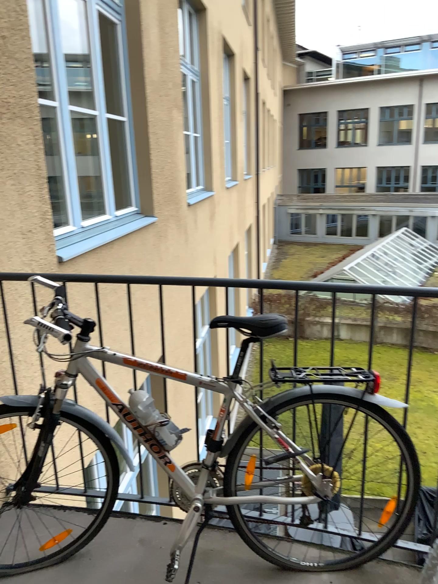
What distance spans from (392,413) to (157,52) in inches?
158

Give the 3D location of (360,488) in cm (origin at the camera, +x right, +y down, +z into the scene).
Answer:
(50, 72, 172)

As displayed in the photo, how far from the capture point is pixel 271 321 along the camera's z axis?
1616 millimetres

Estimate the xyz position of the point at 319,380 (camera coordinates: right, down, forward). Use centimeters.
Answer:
(36, 34, 171)

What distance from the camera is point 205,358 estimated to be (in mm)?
1823

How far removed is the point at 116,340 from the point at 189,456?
1969mm

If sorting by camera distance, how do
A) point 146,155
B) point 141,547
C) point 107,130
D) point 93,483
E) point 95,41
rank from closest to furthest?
point 141,547
point 93,483
point 95,41
point 107,130
point 146,155

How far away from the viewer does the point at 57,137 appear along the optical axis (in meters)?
3.05

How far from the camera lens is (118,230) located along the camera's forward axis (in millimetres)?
3627

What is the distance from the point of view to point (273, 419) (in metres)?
1.82

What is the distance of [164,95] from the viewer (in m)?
4.68

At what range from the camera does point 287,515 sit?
6.10 ft

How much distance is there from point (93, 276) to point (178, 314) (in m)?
0.35

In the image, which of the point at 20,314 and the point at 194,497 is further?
the point at 20,314

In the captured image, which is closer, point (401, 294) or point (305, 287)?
point (401, 294)

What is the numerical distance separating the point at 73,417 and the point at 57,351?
790 millimetres

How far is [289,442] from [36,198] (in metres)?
1.63

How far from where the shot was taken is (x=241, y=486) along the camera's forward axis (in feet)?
5.95

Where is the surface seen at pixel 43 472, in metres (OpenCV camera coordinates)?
(-0.74, 0.79, 2.05)

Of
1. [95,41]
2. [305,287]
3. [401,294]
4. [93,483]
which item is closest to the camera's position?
[401,294]

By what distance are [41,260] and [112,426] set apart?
1046 millimetres

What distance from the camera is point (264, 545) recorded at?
71.6 inches

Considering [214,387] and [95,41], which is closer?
[214,387]
